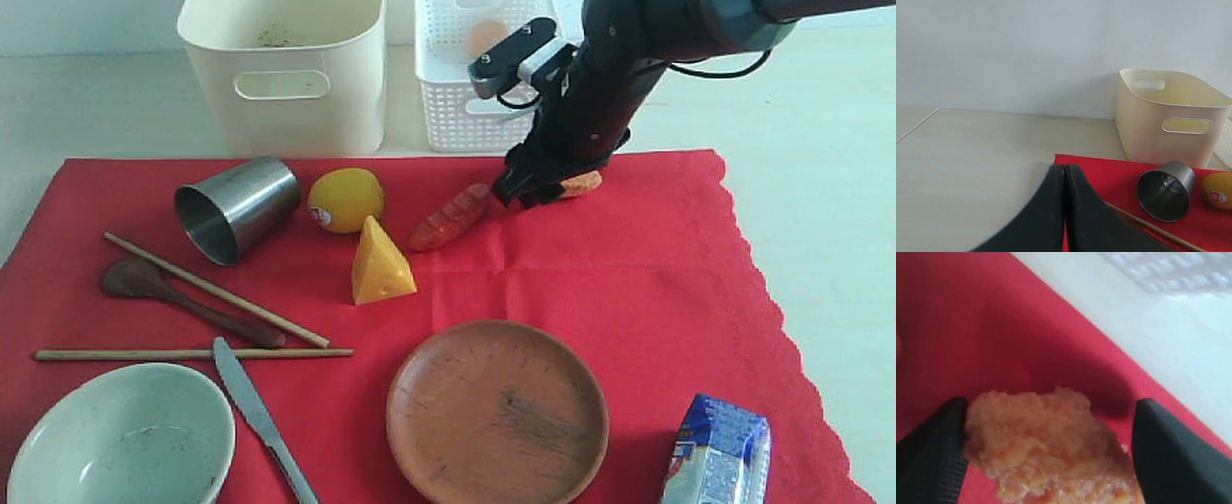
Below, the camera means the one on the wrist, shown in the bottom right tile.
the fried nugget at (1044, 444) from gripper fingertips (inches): 0.6
